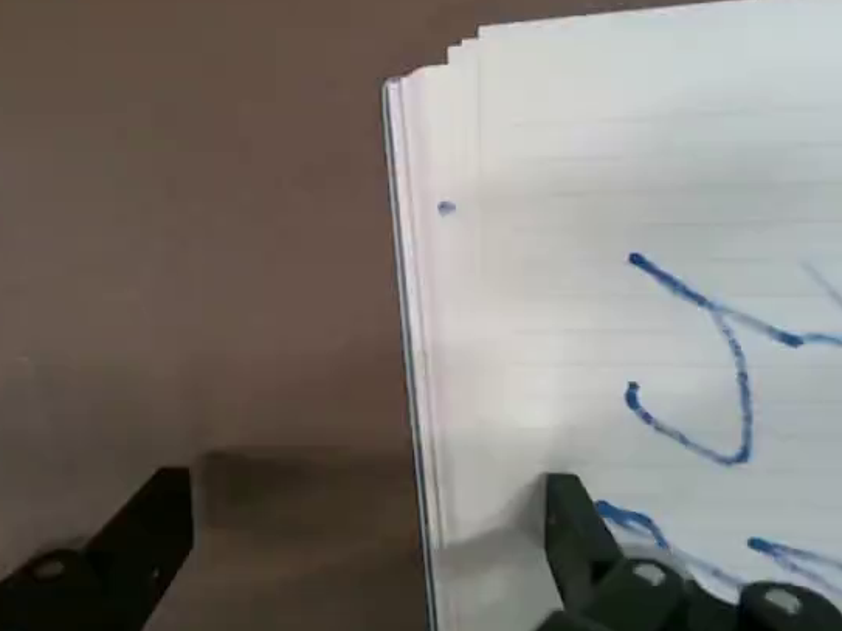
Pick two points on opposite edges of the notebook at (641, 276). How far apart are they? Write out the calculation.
True size ≈ 12.3 cm
Edges: (640, 11), (644, 545)
Size in the image = √((644 - 640)² + (545 - 11)²) = 534 px
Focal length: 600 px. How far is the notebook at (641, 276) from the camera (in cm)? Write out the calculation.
Distance from the camera = focal length · true size / size in the image = 600 · 12.3 / 534 = 13.8 cm
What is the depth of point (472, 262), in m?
0.14
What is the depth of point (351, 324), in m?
0.15
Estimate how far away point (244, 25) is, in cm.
15.0
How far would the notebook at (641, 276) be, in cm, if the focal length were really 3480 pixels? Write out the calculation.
Distance from the camera = focal length · true size / size in the image = 3480 · 12.3 / 534 = 80.2 cm
